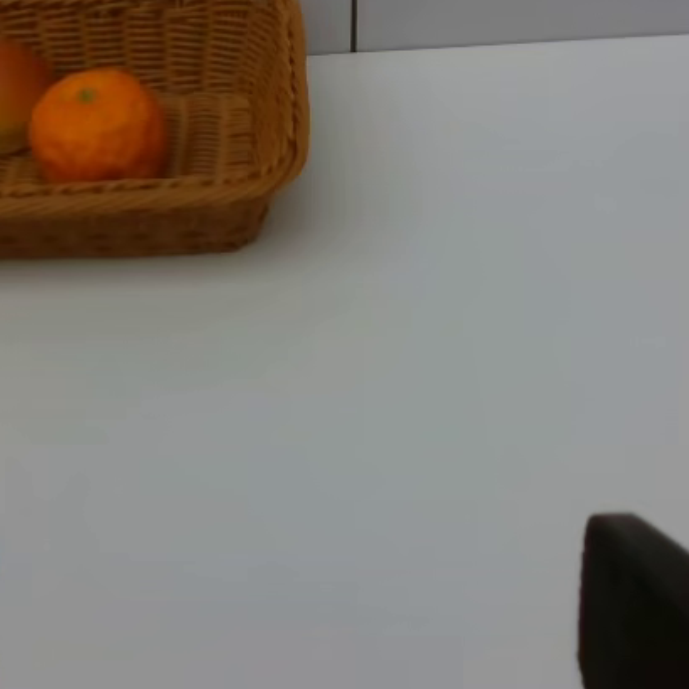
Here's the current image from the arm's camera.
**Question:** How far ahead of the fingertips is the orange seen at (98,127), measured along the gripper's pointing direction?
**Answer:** 43 cm

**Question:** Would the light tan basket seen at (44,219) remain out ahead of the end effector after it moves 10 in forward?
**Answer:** yes

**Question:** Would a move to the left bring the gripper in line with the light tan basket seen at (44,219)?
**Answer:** yes

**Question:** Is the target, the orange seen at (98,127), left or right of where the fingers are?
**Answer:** left

